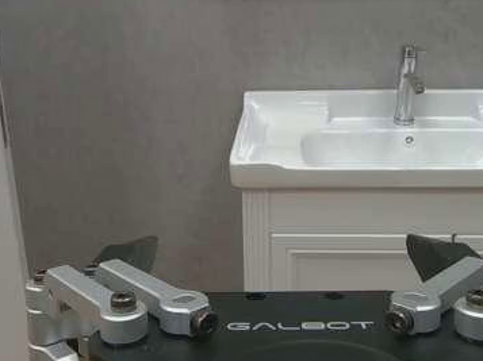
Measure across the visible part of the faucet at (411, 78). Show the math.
Actual size ≈ 19.3 cm
Edges: (407, 124), (414, 46)
Size in the image = sqrt((414 - 407)^2 + (124 - 46)^2) = 78 px
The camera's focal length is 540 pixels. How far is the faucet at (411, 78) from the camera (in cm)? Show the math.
Distance from the camera = focal length * actual size / size in the image = 540 * 19.3 / 78 = 133.6 cm
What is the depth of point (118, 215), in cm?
151.2
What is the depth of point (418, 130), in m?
1.27
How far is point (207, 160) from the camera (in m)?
1.45
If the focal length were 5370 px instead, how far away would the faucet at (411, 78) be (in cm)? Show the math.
Distance from the camera = focal length * actual size / size in the image = 5370 * 19.3 / 78 = 1328.7 cm
